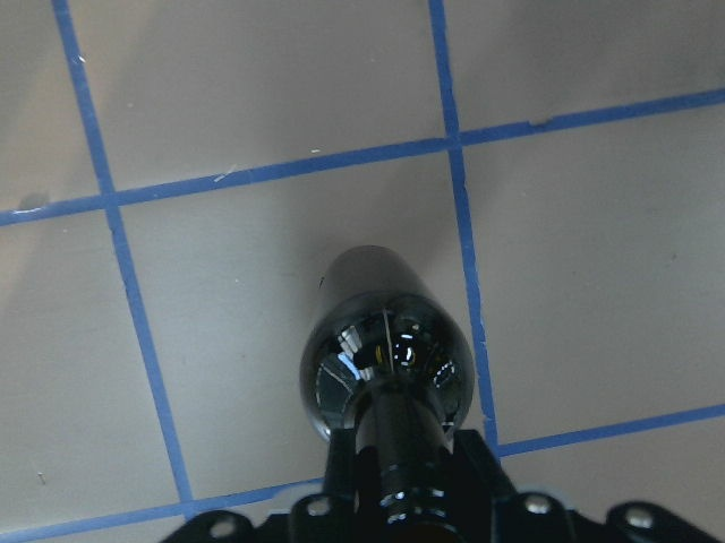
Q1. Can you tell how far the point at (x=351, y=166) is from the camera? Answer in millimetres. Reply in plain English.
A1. Estimated at 365 millimeters.

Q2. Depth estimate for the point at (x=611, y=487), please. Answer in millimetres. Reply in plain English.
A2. That's 421 millimeters.

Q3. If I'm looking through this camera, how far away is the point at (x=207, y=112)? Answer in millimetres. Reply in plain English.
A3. Depth: 353 millimeters.

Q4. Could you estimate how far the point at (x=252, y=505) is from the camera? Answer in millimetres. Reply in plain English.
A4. I'd say 407 millimeters.

